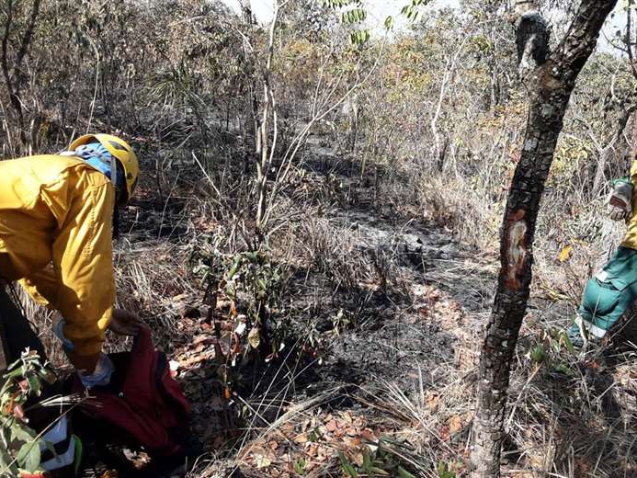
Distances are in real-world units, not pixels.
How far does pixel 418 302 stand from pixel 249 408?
6.22 ft

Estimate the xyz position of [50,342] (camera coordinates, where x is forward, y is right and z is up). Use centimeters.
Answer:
(269, -154, -59)

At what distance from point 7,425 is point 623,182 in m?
3.22

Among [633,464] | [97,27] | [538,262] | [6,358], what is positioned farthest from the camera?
[97,27]

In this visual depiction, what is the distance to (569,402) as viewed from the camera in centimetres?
242

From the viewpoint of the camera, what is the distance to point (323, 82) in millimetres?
7406

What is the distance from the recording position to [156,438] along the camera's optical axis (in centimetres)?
203

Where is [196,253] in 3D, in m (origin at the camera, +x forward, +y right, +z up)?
(2.57, -0.67, -0.08)

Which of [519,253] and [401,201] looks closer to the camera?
[519,253]

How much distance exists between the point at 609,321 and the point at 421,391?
4.24ft

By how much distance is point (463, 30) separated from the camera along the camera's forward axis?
24.0 ft

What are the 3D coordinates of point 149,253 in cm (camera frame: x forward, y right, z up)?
(380, -137, -12)

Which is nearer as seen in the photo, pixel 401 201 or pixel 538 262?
pixel 538 262

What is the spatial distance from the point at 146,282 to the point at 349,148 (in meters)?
5.06

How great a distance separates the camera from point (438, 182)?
604 cm

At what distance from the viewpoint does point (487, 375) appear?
1682 mm

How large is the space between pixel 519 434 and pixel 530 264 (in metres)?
1.19

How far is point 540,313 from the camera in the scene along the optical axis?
350cm

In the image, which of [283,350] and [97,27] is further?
[97,27]

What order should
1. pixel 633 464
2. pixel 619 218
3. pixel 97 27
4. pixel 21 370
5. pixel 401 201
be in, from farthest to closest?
pixel 401 201 > pixel 97 27 > pixel 619 218 > pixel 633 464 > pixel 21 370

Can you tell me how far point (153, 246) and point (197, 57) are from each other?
81.0 inches

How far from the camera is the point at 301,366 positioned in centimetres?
290

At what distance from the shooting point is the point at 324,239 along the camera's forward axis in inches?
159
